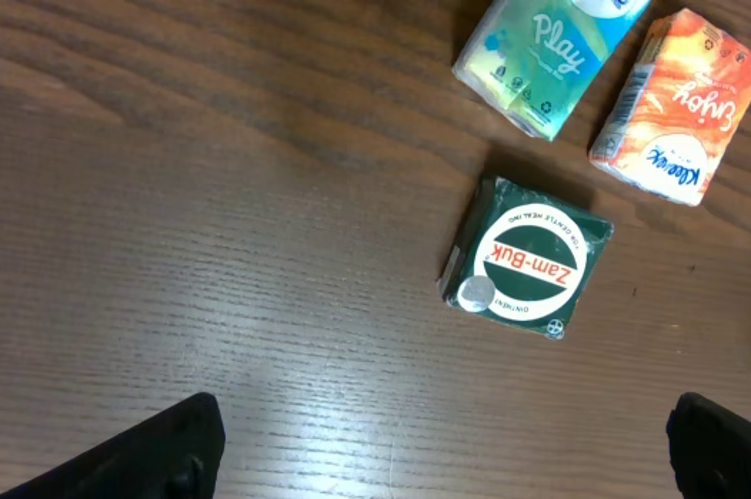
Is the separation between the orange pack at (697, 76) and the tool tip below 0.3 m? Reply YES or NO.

YES

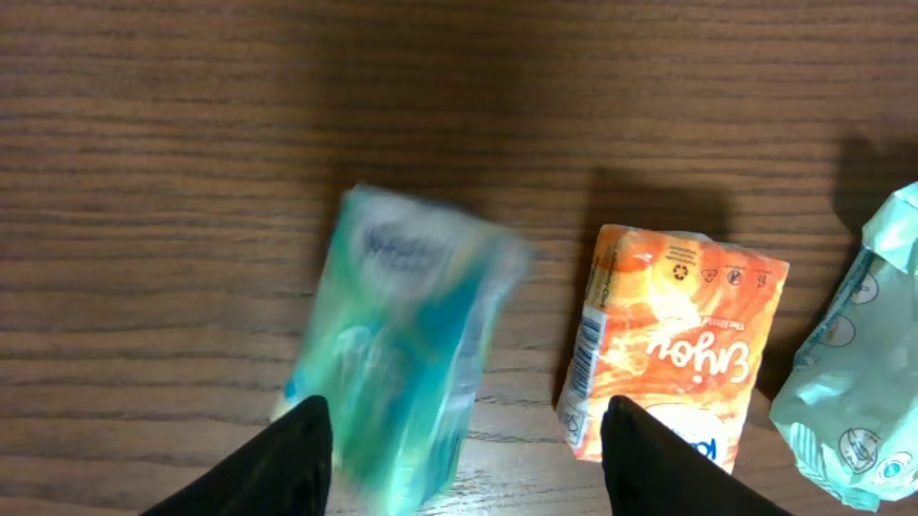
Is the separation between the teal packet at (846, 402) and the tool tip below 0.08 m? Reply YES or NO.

NO

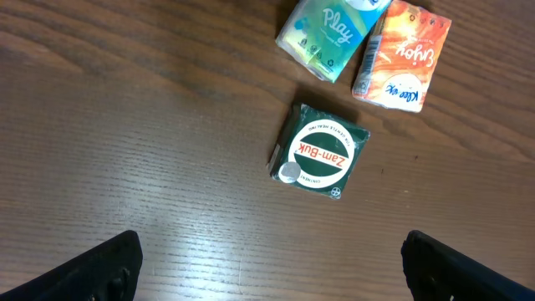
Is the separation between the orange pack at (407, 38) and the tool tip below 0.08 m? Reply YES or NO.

NO

